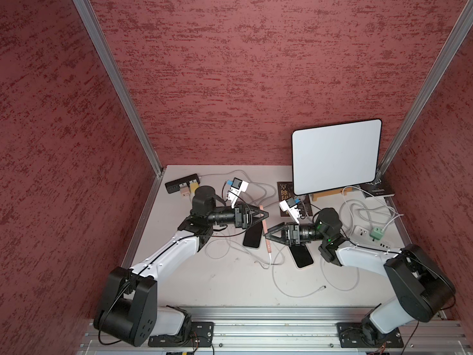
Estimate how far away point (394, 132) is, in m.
1.096
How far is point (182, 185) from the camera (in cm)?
112.0
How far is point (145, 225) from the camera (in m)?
1.023
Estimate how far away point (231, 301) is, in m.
0.826
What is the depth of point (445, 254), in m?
0.836
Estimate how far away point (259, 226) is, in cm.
101.2
